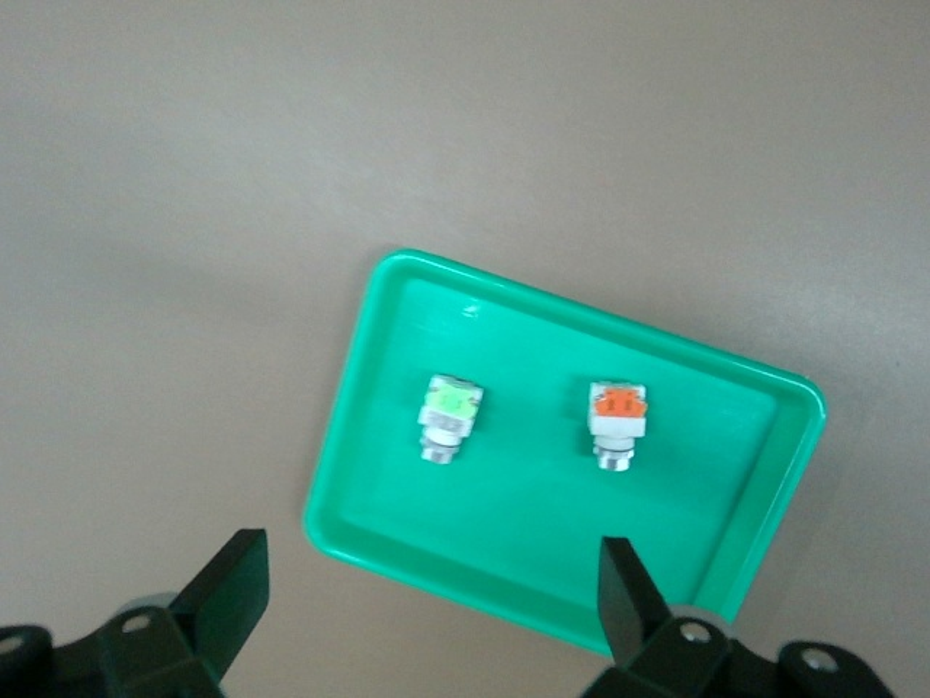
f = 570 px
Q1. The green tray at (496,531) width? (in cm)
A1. Just about 33.4 centimetres.

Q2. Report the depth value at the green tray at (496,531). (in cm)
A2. Approximately 45.5 centimetres.

